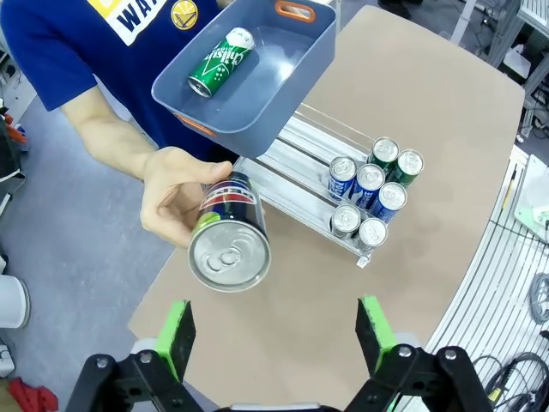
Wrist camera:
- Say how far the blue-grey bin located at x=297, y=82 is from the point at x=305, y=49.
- 14.0 centimetres
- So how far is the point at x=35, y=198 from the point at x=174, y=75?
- 220.8 centimetres
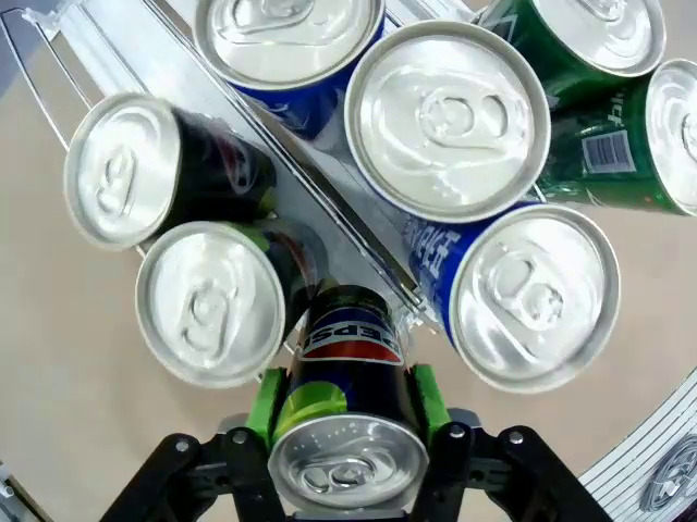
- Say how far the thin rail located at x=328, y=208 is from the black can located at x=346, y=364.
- 12.7 centimetres
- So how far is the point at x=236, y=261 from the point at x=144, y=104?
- 6.0 centimetres
